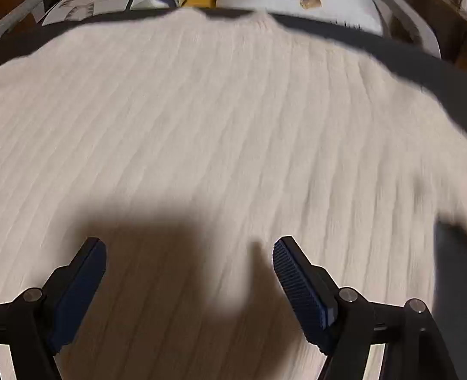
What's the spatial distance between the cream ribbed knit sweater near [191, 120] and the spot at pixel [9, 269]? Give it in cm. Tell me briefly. approx 17.8 centimetres
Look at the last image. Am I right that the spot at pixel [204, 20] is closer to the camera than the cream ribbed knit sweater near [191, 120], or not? no
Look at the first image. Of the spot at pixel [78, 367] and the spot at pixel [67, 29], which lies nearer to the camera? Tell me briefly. The spot at pixel [78, 367].
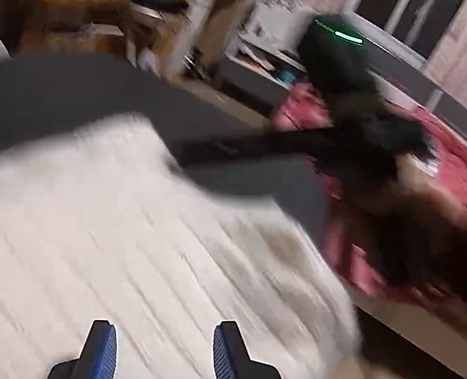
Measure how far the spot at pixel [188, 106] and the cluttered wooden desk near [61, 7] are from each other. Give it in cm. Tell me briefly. 73.3 centimetres
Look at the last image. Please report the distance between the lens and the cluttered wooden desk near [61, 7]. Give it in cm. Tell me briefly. Around 100.8 centimetres.
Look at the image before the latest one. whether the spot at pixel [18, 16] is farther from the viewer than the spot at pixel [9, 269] yes
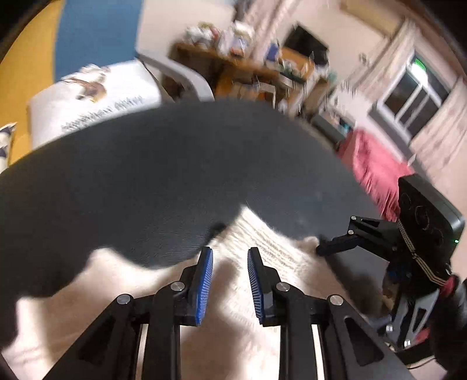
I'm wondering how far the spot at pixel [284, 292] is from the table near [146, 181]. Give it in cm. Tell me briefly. Close to 17.9 centimetres.
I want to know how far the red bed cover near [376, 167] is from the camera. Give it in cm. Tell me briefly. It's about 70.1 centimetres away.
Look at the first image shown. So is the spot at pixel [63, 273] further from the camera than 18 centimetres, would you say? no
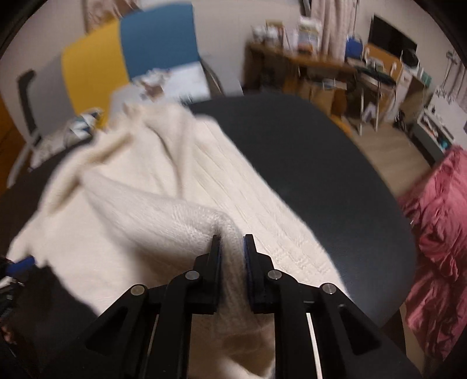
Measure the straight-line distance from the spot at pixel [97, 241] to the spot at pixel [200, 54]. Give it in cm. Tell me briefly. The distance is about 94.4 centimetres.
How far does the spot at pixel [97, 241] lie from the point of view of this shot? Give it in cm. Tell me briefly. That's 17.4 centimetres.
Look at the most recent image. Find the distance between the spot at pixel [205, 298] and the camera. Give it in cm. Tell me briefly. I'd say 6.6 centimetres.
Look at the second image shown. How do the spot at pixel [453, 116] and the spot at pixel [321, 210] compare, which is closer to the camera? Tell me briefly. The spot at pixel [321, 210], it seems.
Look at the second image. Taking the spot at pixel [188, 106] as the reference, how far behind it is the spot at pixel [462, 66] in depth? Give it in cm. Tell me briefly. That's about 181.3 centimetres.
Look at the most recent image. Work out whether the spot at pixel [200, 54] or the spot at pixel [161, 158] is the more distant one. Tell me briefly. The farther one is the spot at pixel [200, 54].
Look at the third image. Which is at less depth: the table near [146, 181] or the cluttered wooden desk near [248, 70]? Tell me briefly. The table is closer to the camera.
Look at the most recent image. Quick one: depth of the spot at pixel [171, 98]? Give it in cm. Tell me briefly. About 58.9 centimetres from the camera.
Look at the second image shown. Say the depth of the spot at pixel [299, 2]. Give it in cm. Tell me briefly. 260.3 centimetres.
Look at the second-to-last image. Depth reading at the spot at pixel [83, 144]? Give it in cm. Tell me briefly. Estimated at 17.7 centimetres.
